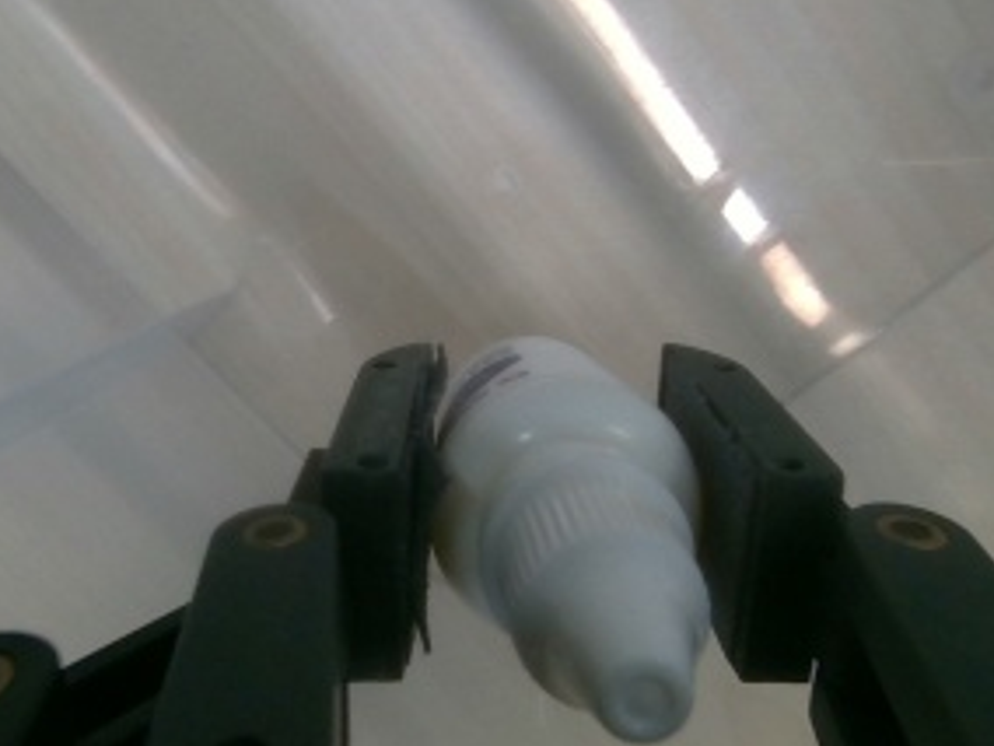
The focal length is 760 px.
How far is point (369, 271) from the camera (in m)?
0.155
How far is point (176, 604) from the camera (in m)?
0.176
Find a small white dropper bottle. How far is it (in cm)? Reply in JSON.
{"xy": [565, 516], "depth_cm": 7.3}
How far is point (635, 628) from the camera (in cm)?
6.4
